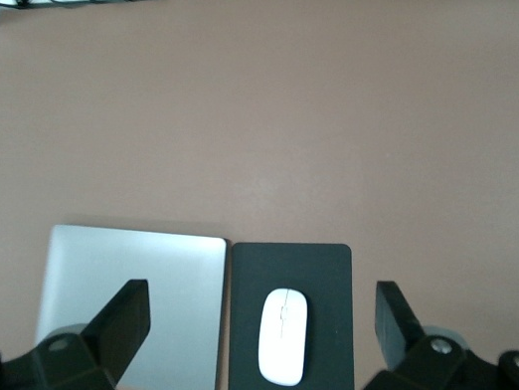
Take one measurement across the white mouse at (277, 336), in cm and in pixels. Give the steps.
Real size ≈ 5.7 cm
Endpoints: (260, 335), (305, 338)
Apparent size = sqrt((305 - 260)^2 + (338 - 335)^2) = 45 px
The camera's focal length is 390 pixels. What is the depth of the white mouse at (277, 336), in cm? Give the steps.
Depth = focal length * real size / apparent size = 390 * 5.7 / 45 = 49.4 cm
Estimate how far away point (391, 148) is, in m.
0.496
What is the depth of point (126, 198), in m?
0.588
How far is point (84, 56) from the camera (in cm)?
66.2
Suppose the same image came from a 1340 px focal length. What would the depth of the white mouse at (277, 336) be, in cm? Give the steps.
Depth = focal length * real size / apparent size = 1340 * 5.7 / 45 = 169.7 cm
